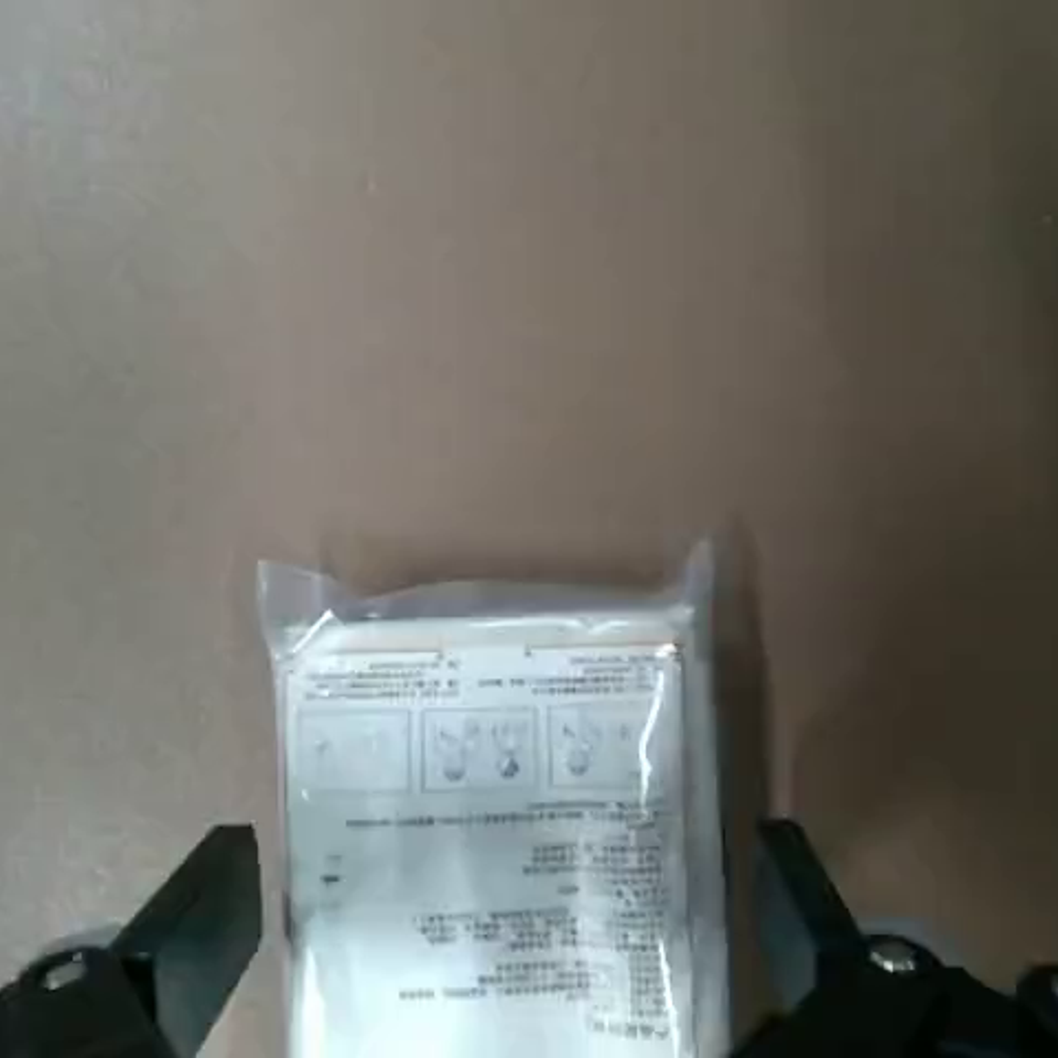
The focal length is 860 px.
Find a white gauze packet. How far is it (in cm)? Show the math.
Pixel: (490, 860)
Opposite edges: (282, 817), (722, 801)
Apparent size = sqrt((722 - 282)^2 + (817 - 801)^2) = 440 px
Physical size ≈ 7.5 cm
Depth = focal length * physical size / apparent size = 860 * 7.5 / 440 = 14.7 cm
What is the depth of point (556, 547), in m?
0.159
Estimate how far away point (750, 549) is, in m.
0.157
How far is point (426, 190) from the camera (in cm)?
16.3
